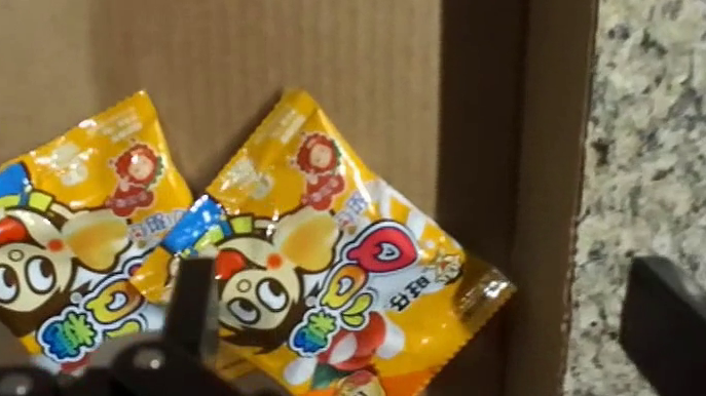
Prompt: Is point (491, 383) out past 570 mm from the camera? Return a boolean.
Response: false

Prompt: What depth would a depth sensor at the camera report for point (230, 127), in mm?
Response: about 268 mm

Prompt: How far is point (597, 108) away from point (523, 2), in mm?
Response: about 48 mm

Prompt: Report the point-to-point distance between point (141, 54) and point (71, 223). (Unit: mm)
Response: about 64 mm

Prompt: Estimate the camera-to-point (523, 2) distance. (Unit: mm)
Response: about 273 mm

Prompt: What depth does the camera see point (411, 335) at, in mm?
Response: about 293 mm

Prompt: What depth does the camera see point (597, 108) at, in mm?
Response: about 285 mm

